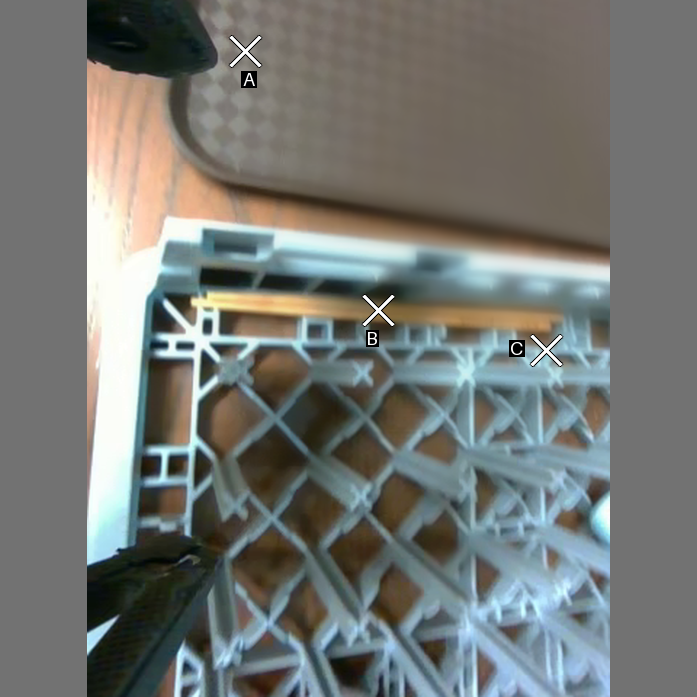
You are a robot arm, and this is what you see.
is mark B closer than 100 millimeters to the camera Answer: No.
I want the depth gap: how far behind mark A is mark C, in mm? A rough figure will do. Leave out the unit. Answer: 48
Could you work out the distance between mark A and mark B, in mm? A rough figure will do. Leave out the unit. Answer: 193
